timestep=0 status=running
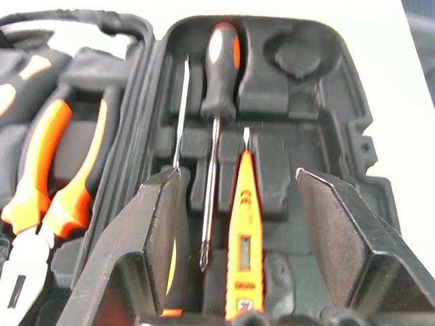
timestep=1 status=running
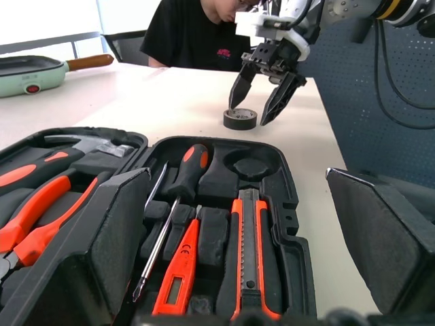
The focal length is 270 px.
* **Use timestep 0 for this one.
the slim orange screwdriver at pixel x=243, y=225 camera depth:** 13.4 centimetres.
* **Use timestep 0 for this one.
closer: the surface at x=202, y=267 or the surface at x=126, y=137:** The surface at x=202, y=267.
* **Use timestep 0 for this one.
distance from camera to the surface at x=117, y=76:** 18.5 centimetres.
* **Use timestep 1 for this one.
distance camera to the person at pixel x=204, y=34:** 100.7 centimetres.
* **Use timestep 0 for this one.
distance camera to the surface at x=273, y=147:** 16.2 centimetres.
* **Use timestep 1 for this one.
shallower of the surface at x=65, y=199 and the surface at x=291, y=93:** The surface at x=65, y=199.
